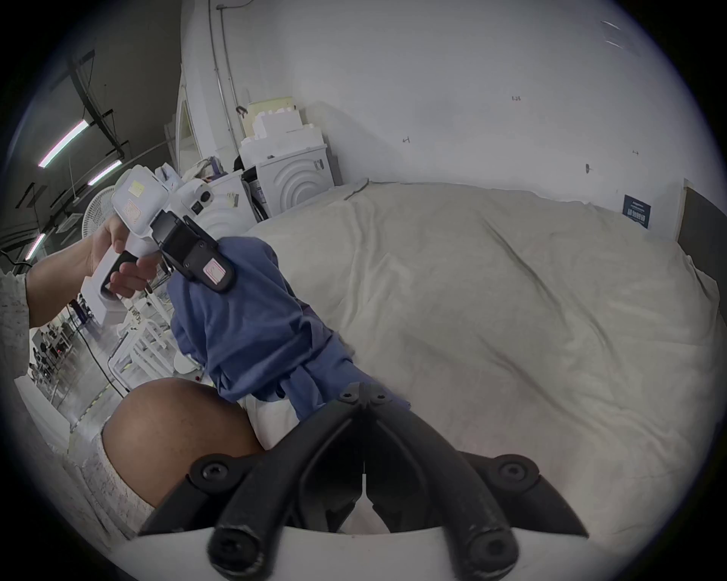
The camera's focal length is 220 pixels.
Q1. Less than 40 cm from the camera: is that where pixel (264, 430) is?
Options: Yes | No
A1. Yes

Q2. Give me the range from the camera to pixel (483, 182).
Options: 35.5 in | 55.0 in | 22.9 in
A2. 35.5 in

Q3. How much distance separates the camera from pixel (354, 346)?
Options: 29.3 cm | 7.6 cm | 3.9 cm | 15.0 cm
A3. 29.3 cm

